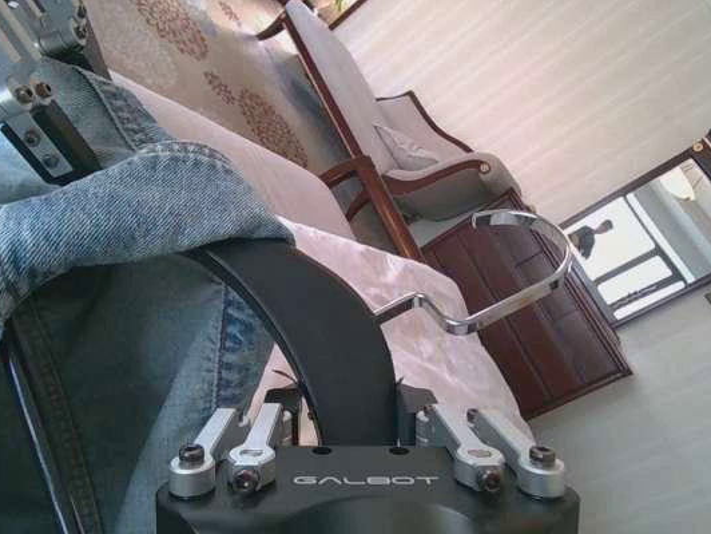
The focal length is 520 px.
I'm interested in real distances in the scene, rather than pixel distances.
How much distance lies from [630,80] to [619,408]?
195.1 centimetres

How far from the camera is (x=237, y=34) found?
329.5cm

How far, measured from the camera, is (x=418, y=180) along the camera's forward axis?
2.979 m

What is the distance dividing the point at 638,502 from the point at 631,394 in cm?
60.2

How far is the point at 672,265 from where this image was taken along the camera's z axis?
9.910ft

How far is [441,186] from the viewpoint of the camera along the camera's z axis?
119.30 inches

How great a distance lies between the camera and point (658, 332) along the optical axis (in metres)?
3.045

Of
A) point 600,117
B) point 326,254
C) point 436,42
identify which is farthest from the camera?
point 436,42

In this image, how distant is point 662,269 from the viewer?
3041mm

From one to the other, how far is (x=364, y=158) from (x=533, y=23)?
7.987 feet

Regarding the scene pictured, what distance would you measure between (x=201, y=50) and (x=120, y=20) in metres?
0.587

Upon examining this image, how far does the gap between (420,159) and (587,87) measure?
121.1cm

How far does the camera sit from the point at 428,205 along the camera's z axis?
3.257 metres

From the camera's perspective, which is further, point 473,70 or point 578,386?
point 473,70

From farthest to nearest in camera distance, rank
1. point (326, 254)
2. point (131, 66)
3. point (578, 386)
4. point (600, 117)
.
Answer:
point (600, 117), point (578, 386), point (131, 66), point (326, 254)

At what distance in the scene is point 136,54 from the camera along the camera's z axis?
6.860ft

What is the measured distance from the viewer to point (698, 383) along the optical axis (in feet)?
9.622

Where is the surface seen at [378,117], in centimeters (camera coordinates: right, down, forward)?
(15.1, -99.4, 350.5)

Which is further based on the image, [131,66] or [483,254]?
[483,254]

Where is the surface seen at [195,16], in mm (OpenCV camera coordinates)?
(-889, -1392, 2870)

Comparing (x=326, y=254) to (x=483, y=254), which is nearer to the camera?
(x=326, y=254)

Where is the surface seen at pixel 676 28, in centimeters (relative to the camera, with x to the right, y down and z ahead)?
(186.5, -138.4, 317.0)

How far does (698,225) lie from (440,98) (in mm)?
1799
